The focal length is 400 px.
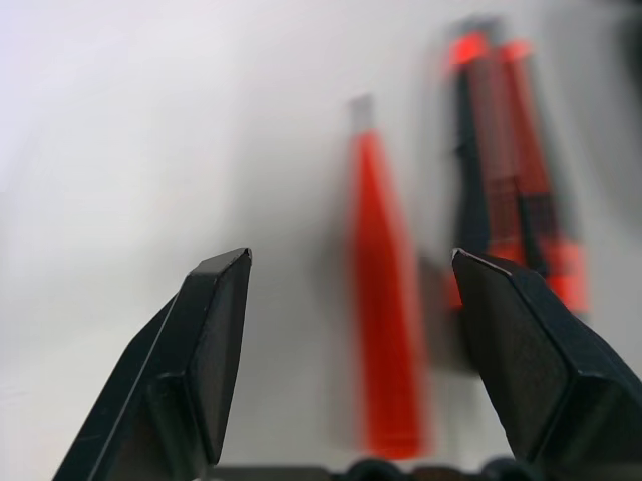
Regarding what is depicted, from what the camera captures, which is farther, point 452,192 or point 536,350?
point 452,192

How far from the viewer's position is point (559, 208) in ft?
0.399

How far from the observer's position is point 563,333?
0.064 metres

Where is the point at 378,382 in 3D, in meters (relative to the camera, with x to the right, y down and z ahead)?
(0.015, 0.036, 0.101)

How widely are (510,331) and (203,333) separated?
0.056m

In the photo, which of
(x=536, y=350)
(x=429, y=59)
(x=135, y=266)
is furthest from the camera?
(x=429, y=59)

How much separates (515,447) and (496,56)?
13.2 cm

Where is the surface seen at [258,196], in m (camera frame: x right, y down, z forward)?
(-0.019, -0.014, 0.119)

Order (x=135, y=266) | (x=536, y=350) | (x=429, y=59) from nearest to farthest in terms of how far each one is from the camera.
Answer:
(x=536, y=350)
(x=135, y=266)
(x=429, y=59)

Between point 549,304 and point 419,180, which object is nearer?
point 549,304

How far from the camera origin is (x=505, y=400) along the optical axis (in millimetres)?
77

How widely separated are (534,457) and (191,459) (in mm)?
59

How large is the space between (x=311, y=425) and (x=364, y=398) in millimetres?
15

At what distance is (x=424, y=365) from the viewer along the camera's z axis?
103 millimetres

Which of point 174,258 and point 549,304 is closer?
point 549,304

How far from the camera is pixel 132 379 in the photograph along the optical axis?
59 millimetres

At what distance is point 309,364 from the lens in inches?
3.91

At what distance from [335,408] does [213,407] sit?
0.122 feet

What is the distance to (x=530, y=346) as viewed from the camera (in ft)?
0.223

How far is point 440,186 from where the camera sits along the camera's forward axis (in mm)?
124

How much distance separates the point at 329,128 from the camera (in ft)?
0.423

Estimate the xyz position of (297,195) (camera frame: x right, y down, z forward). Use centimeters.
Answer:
(-0.7, -1.4, 12.0)

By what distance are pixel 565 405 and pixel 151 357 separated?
0.065 metres
